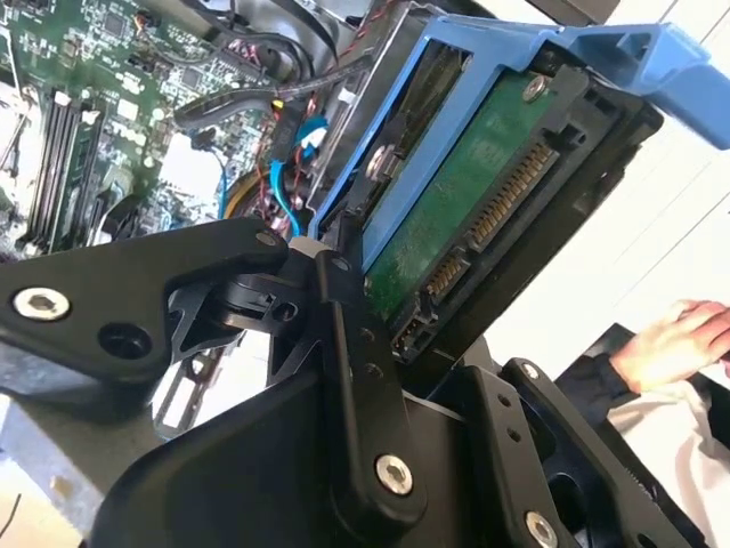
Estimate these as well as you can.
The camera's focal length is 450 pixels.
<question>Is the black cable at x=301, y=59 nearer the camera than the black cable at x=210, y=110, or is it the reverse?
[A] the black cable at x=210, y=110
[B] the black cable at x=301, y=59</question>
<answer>[A]</answer>
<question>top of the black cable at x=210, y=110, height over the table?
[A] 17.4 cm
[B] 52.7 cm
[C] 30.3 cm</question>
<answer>[A]</answer>
